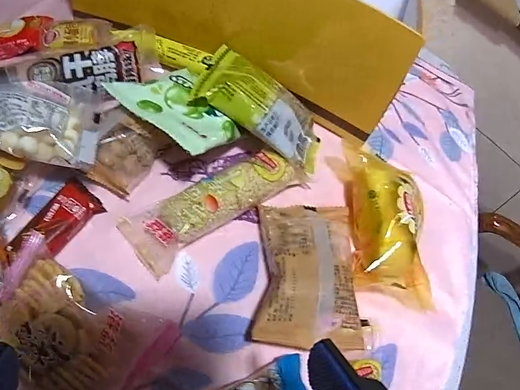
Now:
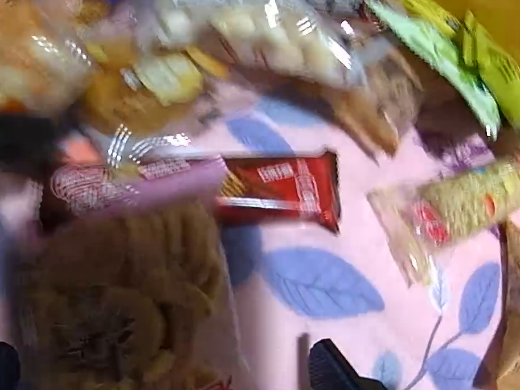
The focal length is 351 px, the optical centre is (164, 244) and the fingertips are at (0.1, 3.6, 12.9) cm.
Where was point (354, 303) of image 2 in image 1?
[108, 297]
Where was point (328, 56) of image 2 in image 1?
[61, 149]
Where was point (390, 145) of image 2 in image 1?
[124, 189]
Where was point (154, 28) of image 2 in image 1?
out of view
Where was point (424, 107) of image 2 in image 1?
[164, 147]
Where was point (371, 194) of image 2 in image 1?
[121, 224]
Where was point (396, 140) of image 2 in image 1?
[126, 185]
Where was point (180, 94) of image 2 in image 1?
[1, 192]
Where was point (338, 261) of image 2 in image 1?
[94, 272]
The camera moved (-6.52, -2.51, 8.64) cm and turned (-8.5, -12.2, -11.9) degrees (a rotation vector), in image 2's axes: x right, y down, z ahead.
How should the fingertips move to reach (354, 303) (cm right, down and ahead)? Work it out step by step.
Match in image 1: (108, 297)
Lens distortion: too large to triangulate
Depth by eye ≈ 12.3 cm
Right of the camera ≈ 7.5 cm
Down from the camera ≈ 2.3 cm
Offset = (right, down, depth) - fingertips = (7.5, 2.3, 12.3) - (0.1, 3.6, 12.9) = (7.4, -1.3, -0.6) cm
Between the fingers? no
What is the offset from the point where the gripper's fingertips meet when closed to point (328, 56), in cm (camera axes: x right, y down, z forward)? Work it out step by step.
Match in image 1: (61, 149)
Lens distortion: too large to triangulate
Depth by eye ≈ 11.5 cm
Right of the camera ≈ 6.6 cm
Down from the camera ≈ -7.6 cm
Offset = (right, down, depth) - fingertips = (6.6, -7.6, 11.5) - (0.1, 3.6, 12.9) = (6.5, -11.2, -1.4) cm
Between the fingers? no
